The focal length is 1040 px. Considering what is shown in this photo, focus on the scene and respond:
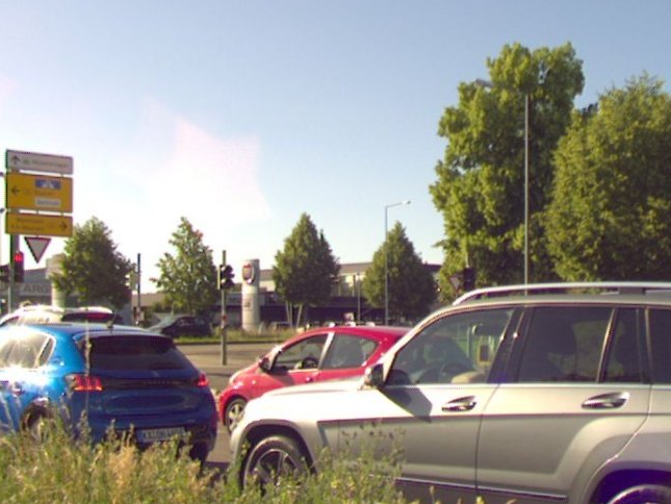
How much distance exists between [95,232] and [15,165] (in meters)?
42.4

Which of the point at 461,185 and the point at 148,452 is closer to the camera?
the point at 148,452

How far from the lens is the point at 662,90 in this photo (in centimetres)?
2788

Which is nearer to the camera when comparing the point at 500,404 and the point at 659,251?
the point at 500,404

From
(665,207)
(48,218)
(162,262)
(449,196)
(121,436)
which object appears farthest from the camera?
(162,262)

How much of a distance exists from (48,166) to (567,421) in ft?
84.8

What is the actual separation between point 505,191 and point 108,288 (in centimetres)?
3465

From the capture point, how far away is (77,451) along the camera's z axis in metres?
8.85

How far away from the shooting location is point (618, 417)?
201 inches

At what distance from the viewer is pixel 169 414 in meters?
9.48

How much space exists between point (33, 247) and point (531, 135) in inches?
867

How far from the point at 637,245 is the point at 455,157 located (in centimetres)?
1936

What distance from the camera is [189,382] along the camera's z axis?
9733mm

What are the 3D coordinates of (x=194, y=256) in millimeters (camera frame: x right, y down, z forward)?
(-10210, 349, 75193)

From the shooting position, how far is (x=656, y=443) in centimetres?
488

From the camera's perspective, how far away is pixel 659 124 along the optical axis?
87.3 feet

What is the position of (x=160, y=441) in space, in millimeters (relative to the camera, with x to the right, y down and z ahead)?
(-1561, 1644, 9253)

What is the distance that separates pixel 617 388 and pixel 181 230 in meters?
72.8

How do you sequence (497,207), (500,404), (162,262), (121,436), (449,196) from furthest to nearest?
(162,262) → (449,196) → (497,207) → (121,436) → (500,404)

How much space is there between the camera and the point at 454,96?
44.7 meters

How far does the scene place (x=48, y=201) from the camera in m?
29.2

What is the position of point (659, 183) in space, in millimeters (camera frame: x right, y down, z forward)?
(8067, -1624, 25869)

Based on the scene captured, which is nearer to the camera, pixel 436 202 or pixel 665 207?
pixel 665 207
